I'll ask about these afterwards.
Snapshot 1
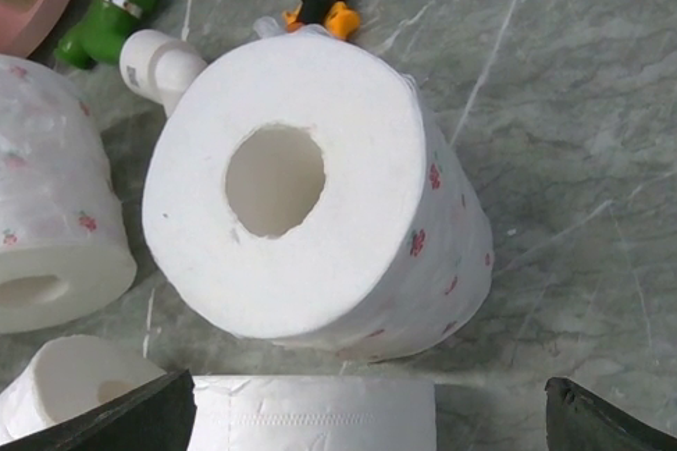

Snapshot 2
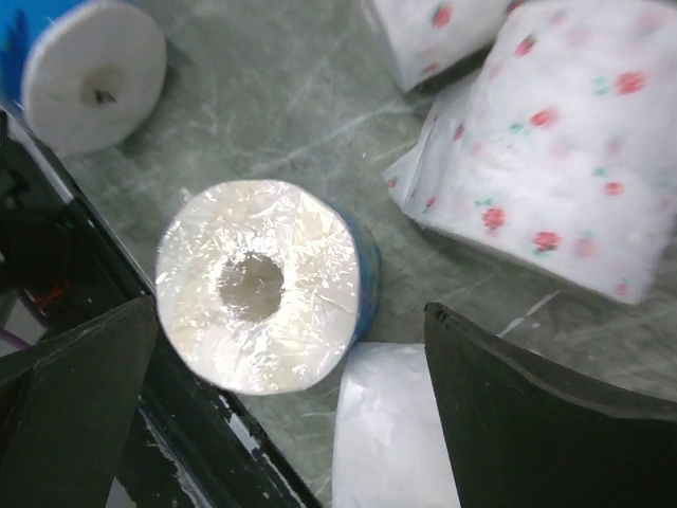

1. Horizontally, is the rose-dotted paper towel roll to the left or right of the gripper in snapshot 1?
left
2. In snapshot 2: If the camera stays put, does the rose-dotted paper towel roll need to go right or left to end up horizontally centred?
left
